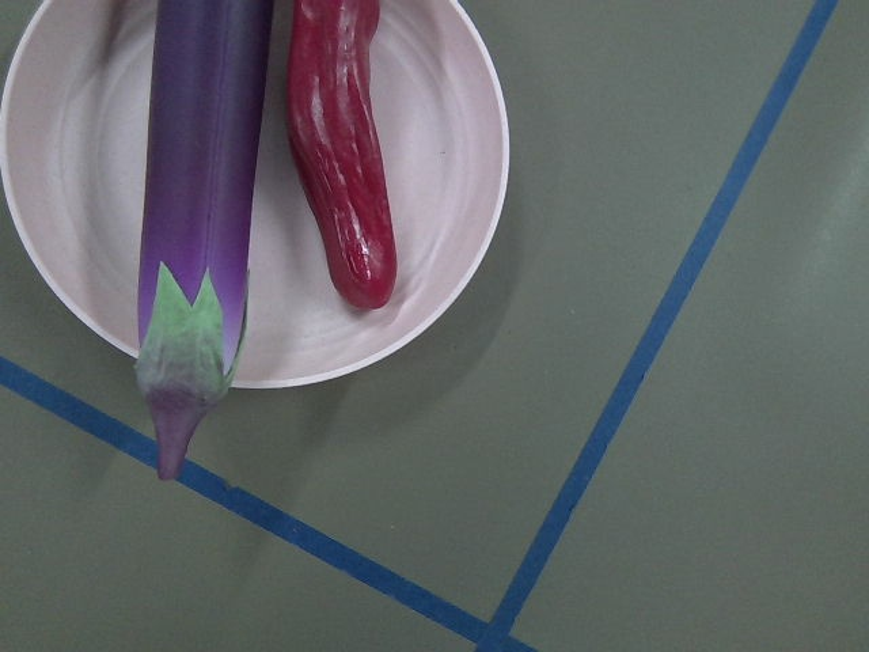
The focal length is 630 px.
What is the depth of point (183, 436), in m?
0.219
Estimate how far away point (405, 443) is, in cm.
28.0
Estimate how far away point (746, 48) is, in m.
0.310
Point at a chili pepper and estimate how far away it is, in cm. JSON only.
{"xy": [330, 118], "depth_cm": 24.3}
